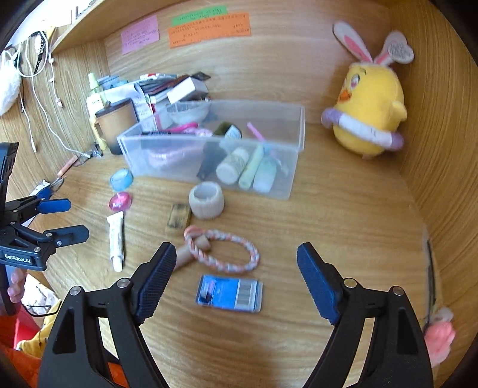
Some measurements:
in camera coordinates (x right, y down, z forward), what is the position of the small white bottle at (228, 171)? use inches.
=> (-0.4, -1.2, 8.5)
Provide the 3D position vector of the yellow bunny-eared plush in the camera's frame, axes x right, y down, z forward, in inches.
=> (8.0, -6.0, 7.5)
